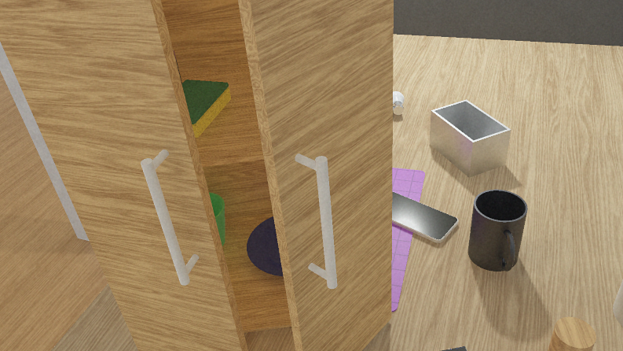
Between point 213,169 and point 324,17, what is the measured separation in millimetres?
550

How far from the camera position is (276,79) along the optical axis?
44.4cm

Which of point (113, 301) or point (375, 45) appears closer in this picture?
point (375, 45)

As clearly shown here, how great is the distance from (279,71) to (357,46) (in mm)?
106

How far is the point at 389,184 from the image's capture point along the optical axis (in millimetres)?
661

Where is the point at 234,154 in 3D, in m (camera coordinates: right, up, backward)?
(-0.093, 0.025, -0.643)

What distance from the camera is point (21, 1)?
1.552ft

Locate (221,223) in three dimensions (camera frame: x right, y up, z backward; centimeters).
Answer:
(-15.8, -8.3, -93.6)

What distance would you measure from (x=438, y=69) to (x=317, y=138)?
3.466 ft

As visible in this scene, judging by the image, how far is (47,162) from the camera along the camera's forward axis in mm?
2190

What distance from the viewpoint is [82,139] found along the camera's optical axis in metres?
0.56

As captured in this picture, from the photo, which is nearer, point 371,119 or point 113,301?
point 371,119

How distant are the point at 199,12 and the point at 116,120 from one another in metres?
0.33

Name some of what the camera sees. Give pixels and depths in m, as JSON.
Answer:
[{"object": "bin", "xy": [463, 146], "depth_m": 1.074}, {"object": "bulb", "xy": [397, 103], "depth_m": 1.286}, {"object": "phone", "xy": [422, 219], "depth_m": 0.984}]

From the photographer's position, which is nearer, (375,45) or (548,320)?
(375,45)

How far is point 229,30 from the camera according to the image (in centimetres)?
81.6

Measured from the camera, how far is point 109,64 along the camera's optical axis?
484 millimetres

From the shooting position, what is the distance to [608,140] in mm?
1150
